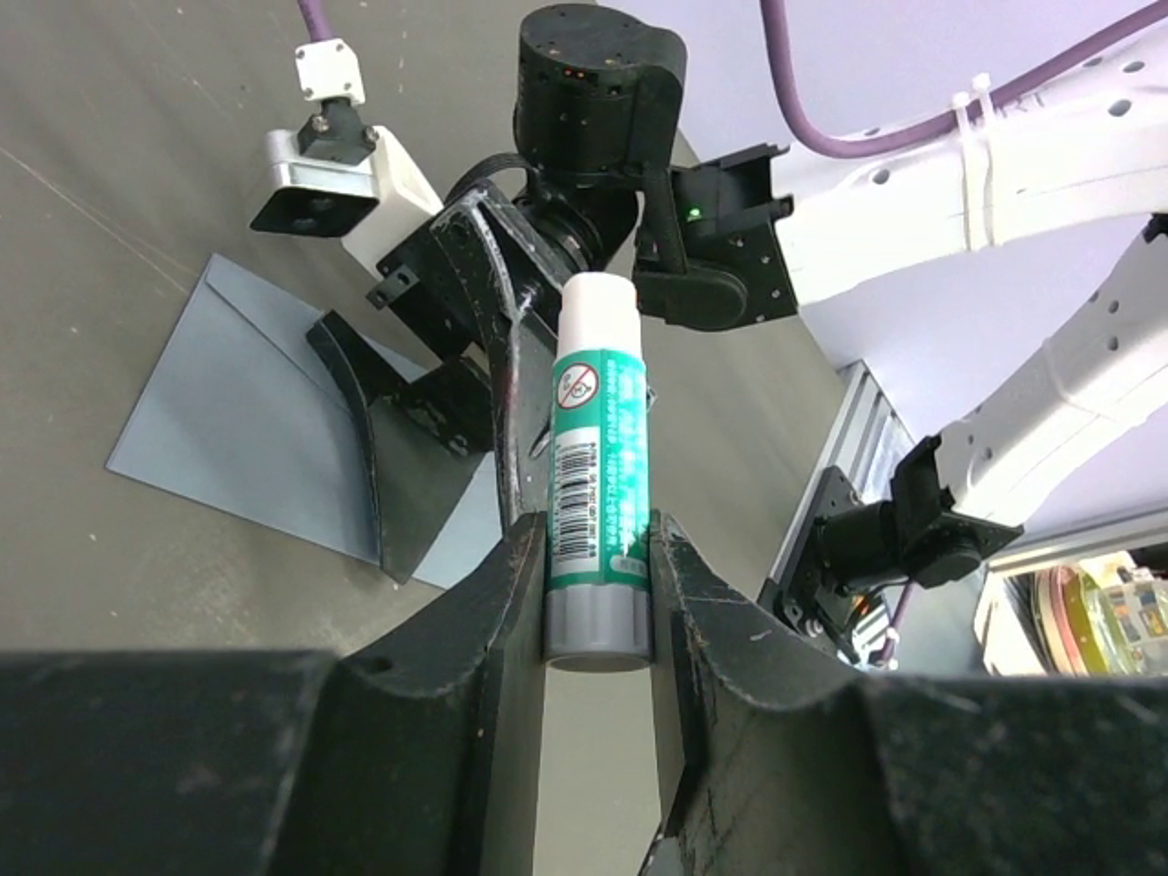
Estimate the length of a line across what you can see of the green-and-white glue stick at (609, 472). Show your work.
Actual span ≈ 1.8 cm
Edge pixels: (552, 472), (646, 472)
Apparent span = 646 - 552 = 94 px
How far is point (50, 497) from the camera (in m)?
0.243
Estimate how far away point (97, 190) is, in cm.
29.1
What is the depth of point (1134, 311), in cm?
35.0
